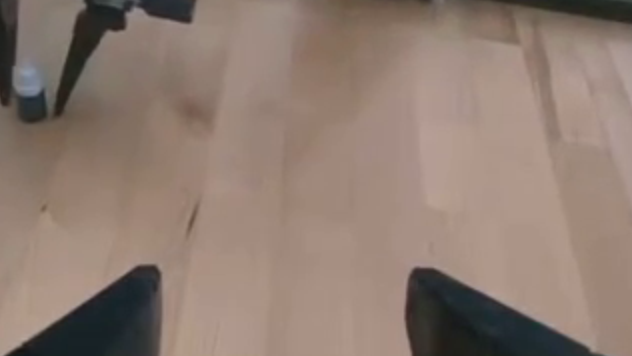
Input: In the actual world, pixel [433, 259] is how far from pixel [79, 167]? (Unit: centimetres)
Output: ~22.5 cm
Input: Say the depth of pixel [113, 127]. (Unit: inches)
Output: ~16.6 in
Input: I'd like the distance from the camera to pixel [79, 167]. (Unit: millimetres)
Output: ~394 mm
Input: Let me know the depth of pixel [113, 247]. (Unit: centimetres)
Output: ~36.2 cm
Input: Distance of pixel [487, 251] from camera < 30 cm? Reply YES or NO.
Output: NO
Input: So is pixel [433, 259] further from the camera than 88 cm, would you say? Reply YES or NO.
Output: NO
